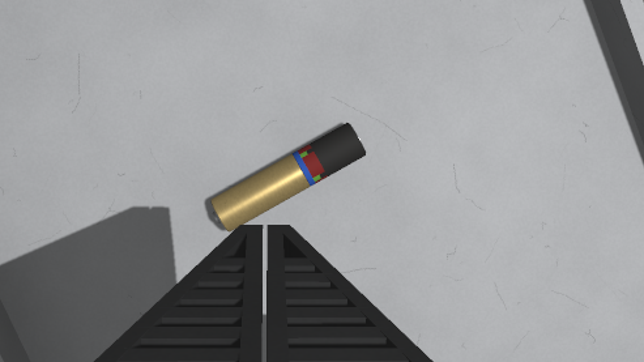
from the fingertips, is the tray at (252, 37) under 6.2cm away
A. Yes B. No
Answer:
B
does the gripper's pointing line pass within 1cm of the battery at (288, 177)
A. No B. Yes
Answer:
A
Are my finger tips less than 6cm off from point (268, 41)?
A. No B. Yes
Answer:
A
